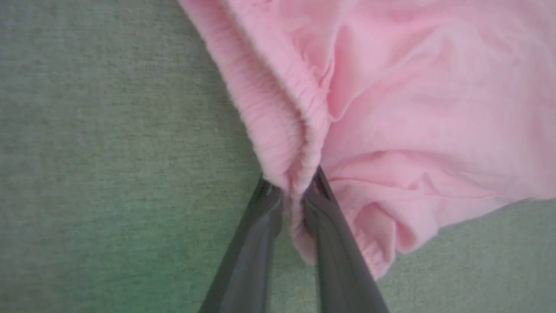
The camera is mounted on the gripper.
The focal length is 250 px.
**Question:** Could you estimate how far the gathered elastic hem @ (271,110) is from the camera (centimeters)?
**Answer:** The camera is 9.6 cm from the gathered elastic hem @ (271,110).

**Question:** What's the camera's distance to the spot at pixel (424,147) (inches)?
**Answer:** The depth is 4.4 in.

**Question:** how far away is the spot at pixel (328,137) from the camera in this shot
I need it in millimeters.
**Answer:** The depth is 106 mm.

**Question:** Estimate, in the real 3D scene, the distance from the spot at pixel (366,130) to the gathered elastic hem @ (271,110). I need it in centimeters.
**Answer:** I'd say 4.3 cm.

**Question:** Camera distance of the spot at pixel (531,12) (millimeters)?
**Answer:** Maybe 132 mm.

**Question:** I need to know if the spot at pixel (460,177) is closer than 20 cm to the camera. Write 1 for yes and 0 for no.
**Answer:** 1

